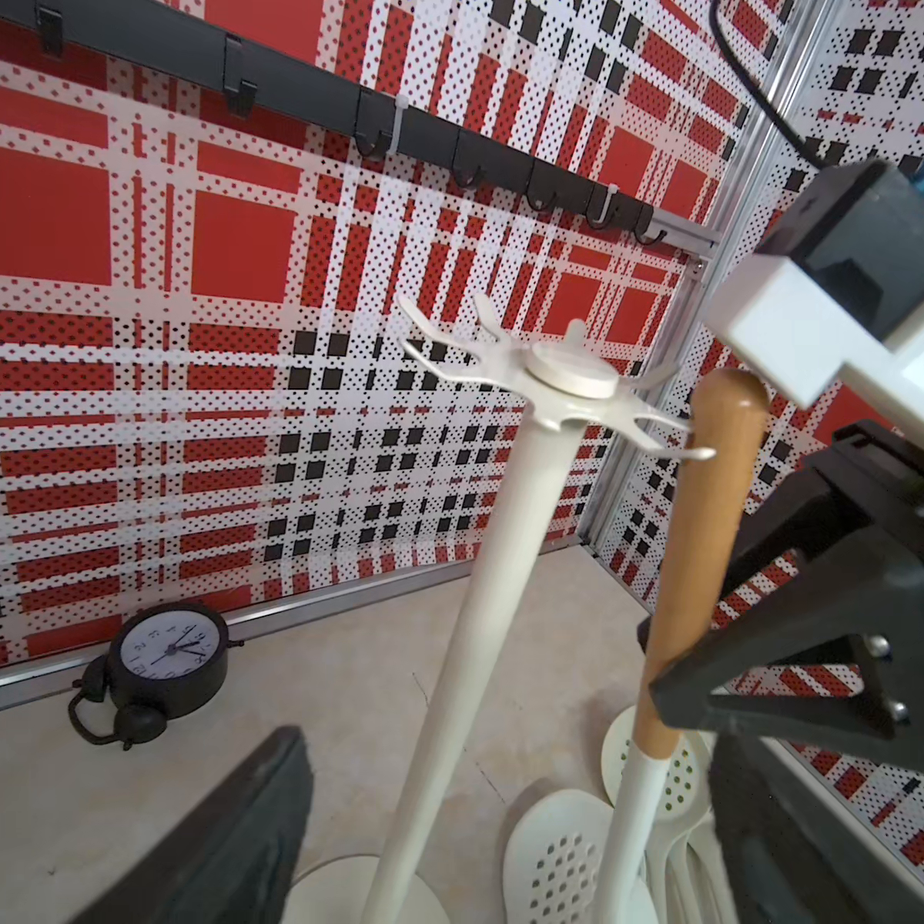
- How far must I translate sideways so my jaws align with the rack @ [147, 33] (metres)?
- Left by 0.187 m
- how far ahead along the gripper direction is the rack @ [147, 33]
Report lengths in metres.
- 0.271 m
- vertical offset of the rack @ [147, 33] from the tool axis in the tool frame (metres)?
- Up by 0.150 m
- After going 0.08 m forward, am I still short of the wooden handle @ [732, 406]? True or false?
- False
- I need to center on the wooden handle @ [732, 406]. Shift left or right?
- Right
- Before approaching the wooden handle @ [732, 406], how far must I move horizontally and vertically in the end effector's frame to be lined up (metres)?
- Right by 0.056 m, up by 0.040 m
